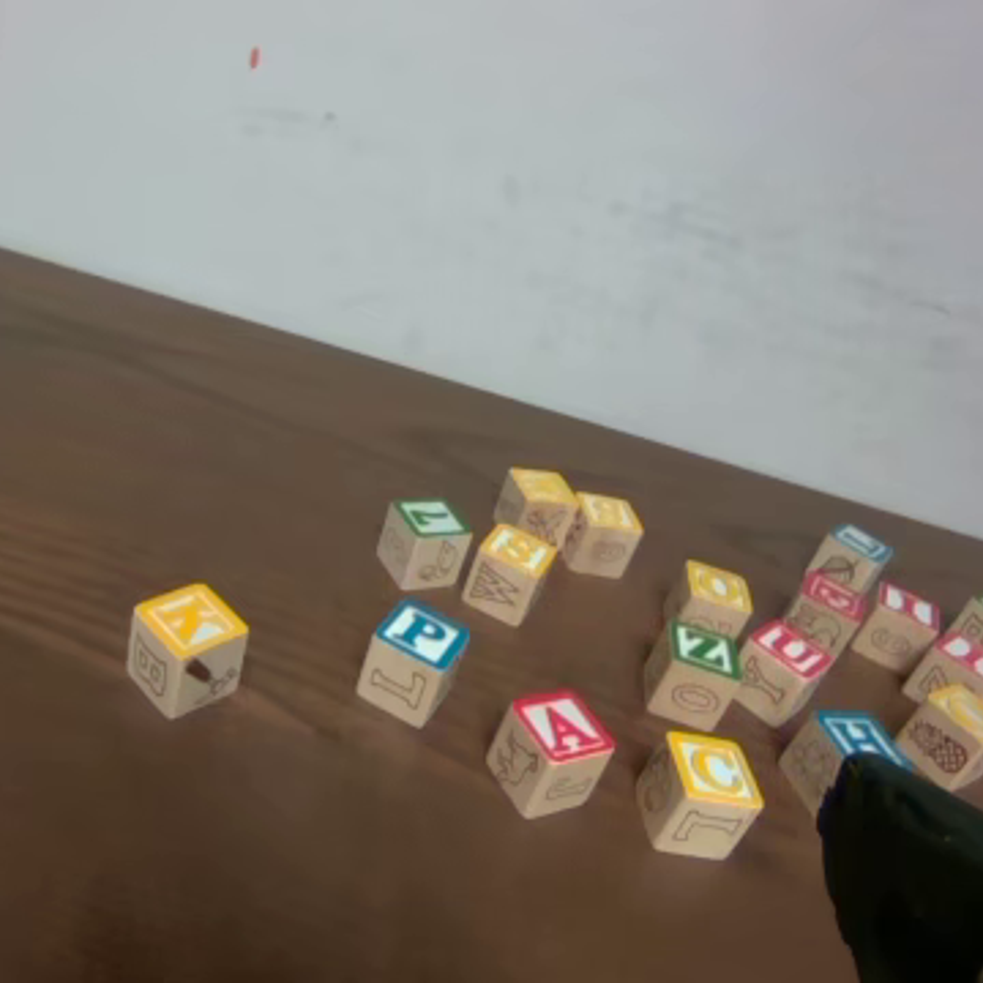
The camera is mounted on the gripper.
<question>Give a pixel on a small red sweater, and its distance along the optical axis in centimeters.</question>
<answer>no small red sweater in view</answer>
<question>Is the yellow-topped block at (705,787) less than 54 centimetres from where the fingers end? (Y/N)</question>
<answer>Y</answer>
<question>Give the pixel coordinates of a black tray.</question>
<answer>black tray not visible</answer>
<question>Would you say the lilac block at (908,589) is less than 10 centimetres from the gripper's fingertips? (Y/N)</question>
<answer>can't see any lilac block</answer>
